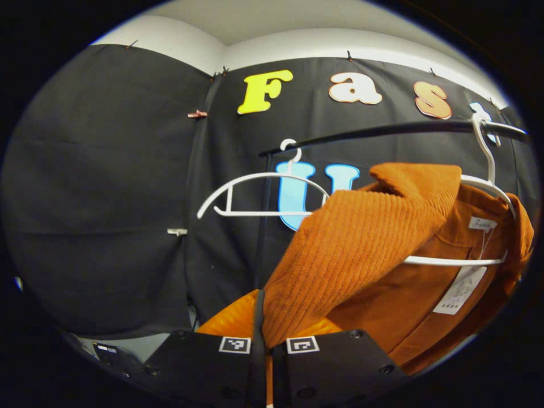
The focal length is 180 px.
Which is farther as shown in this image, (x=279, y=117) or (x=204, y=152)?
(x=204, y=152)

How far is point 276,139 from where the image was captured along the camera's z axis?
2.403ft

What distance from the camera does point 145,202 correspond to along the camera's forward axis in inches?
27.60

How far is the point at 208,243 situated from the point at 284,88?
39.13 inches

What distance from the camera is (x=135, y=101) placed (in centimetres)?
54.2

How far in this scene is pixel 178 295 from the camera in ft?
2.752

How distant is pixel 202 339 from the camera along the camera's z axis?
0.181ft

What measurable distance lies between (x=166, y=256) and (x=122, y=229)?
0.305 m

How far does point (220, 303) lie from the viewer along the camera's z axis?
901 millimetres

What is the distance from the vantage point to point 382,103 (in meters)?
0.552

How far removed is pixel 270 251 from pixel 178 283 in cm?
60.8

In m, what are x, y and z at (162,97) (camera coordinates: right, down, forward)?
(-0.576, -0.653, 0.679)

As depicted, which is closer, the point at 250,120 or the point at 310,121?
the point at 310,121

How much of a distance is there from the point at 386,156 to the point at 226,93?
37.10 inches

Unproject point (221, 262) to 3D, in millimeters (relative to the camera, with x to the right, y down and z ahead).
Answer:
(-263, 350, 882)

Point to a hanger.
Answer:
[491,183]

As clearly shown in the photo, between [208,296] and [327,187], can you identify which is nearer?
[327,187]

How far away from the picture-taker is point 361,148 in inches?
23.31

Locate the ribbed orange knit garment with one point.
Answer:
(359,249)
